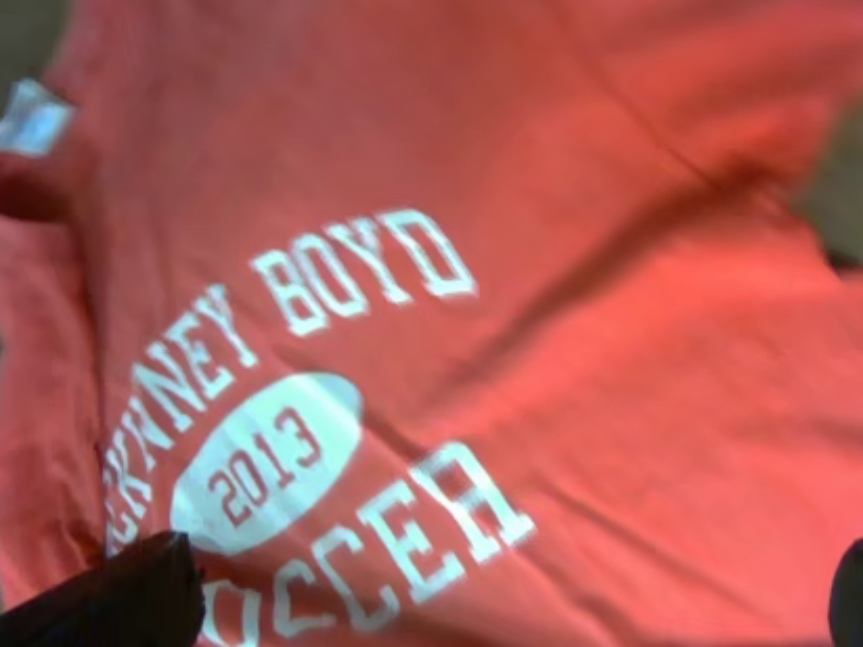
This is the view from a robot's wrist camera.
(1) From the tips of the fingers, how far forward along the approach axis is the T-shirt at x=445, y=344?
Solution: Roughly 0.181 metres.
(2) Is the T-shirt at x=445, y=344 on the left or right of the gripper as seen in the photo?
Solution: Left.
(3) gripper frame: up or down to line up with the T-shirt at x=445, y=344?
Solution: Down.
